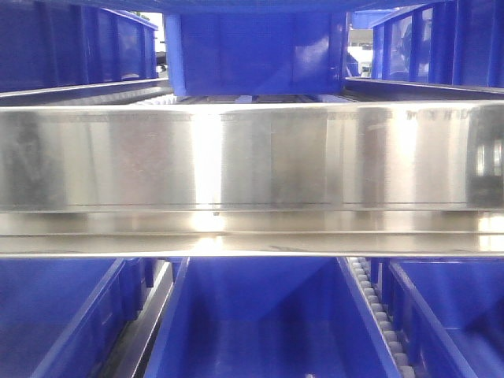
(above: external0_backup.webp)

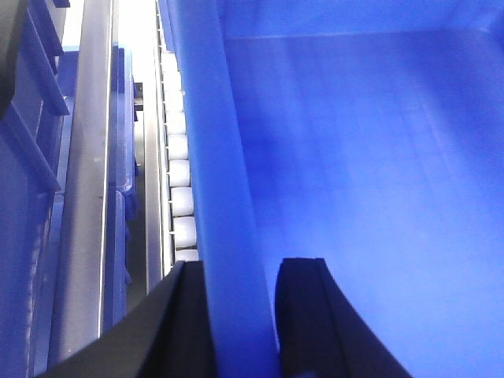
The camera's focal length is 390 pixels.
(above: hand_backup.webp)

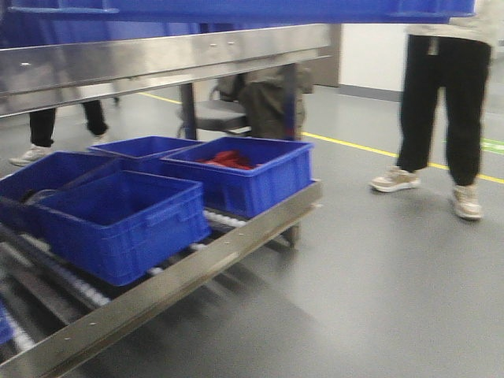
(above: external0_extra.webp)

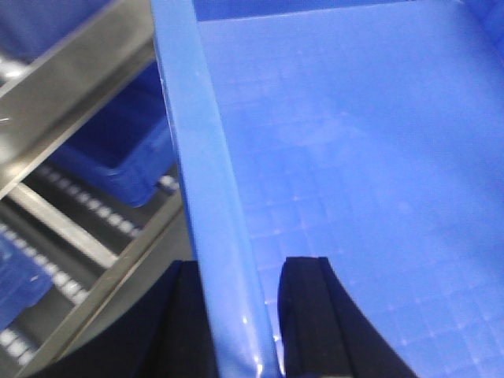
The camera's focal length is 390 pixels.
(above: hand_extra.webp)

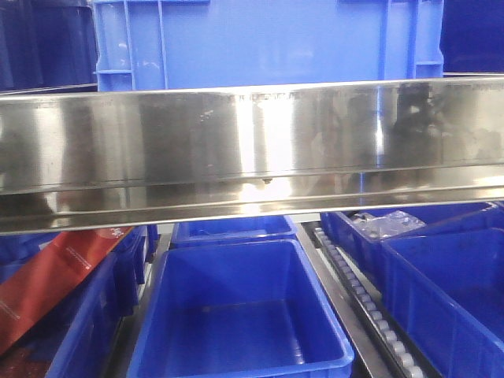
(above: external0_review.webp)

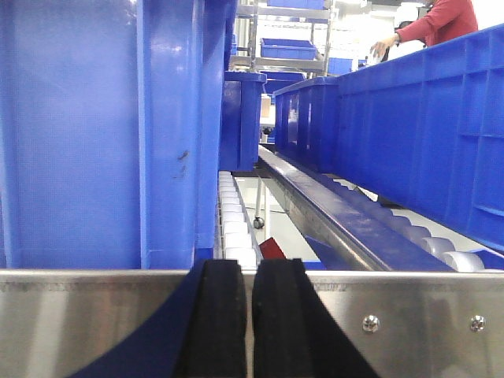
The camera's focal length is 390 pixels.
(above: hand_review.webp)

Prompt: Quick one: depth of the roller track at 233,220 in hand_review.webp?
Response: Looks like 37.4 cm.

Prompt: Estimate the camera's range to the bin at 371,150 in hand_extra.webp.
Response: Somewhere near 31.4 cm.

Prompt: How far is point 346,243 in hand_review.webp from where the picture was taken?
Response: It's roughly 35.1 cm from the lens.

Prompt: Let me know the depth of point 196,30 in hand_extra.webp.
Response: It's 16.1 cm away.

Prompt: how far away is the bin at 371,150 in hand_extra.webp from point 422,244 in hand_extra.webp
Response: I get 8.0 cm.

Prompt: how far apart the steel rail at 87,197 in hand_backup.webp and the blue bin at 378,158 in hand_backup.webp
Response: Roughly 25.4 cm.

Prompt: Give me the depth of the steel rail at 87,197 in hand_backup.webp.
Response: 35.5 cm or so.

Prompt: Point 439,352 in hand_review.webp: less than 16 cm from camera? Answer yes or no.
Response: no

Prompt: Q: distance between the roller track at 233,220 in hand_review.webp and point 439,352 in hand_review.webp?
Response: Somewhere around 20.4 cm.

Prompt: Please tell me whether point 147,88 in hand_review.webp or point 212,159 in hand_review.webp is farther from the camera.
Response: It's point 212,159 in hand_review.webp.

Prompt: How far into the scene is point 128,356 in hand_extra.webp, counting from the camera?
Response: Close to 7.0 cm.

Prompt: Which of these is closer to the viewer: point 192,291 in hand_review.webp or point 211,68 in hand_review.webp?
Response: I'd say point 192,291 in hand_review.webp.

